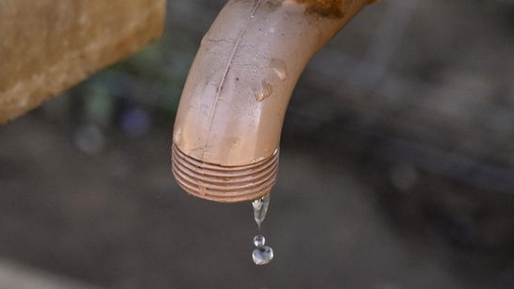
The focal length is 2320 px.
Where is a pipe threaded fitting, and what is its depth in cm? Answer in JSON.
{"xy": [224, 177], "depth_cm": 58.4}
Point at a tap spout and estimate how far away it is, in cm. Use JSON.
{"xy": [270, 64], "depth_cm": 59.2}
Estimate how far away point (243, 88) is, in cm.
58.8
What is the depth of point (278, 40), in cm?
59.6
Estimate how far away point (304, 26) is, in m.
0.602
